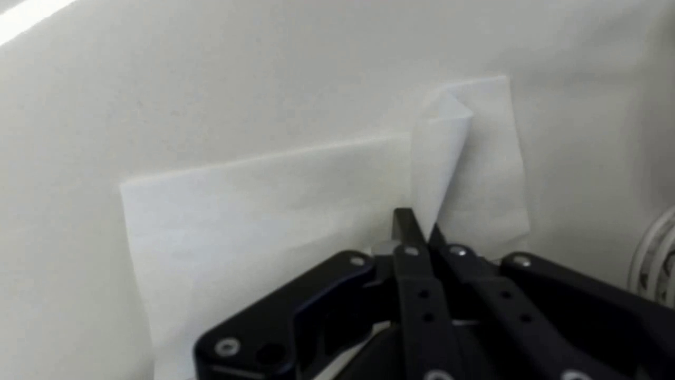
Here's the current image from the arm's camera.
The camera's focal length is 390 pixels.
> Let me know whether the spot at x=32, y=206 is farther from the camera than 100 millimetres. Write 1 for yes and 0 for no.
1
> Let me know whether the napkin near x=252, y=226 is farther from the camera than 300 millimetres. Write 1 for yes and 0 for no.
0
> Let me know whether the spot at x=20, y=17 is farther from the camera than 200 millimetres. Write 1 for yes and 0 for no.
0
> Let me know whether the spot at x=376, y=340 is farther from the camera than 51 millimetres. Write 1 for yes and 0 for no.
1
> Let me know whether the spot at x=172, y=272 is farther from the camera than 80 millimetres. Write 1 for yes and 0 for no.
1
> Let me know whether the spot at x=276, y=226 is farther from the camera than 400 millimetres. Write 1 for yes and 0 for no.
0
